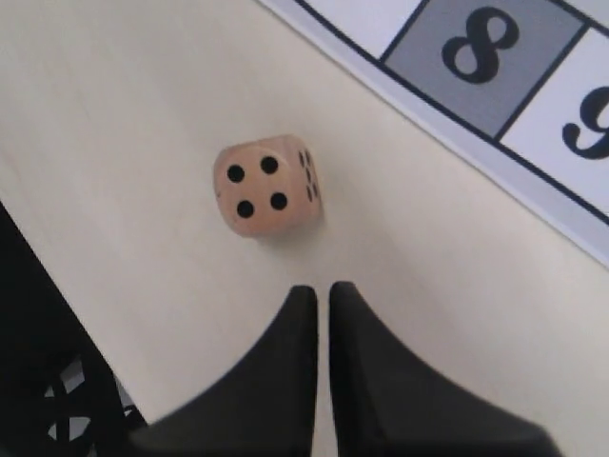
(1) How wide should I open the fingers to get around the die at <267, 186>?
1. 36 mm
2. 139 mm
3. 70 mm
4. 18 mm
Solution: 1
